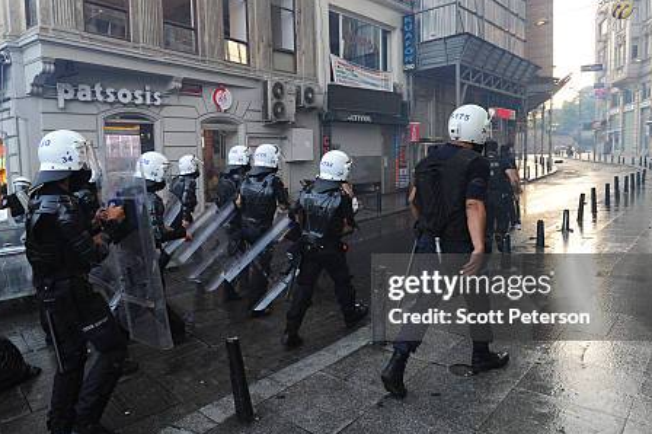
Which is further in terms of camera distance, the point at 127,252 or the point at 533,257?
the point at 533,257

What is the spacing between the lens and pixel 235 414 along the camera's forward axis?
3.23 m

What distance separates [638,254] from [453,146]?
604 cm

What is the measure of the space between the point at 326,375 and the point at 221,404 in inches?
36.3

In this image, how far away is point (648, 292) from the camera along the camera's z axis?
5845 millimetres

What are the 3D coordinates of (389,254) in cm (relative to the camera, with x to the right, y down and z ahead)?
(123, 72, 903)

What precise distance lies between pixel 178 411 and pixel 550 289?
4951 mm

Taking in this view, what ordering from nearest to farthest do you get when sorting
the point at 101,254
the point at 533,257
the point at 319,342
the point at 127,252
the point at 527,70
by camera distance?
1. the point at 101,254
2. the point at 127,252
3. the point at 319,342
4. the point at 533,257
5. the point at 527,70

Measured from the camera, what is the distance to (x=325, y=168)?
181 inches

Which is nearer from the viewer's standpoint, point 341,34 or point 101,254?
point 101,254

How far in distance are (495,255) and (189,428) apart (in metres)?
6.61

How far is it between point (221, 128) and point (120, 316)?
906 cm

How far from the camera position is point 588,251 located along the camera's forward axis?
818 centimetres

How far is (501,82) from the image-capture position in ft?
80.9

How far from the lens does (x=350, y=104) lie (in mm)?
16601

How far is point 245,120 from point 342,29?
6.56m

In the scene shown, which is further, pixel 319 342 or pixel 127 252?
pixel 319 342

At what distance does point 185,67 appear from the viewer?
429 inches

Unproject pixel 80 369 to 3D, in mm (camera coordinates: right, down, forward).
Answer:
(-1553, 959, 2749)

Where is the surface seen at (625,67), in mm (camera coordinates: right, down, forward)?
(34080, -17214, 53420)

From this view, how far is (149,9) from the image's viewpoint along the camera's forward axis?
1015 centimetres

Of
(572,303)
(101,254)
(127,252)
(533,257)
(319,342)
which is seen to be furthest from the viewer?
(533,257)

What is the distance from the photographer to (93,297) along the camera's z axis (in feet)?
9.00
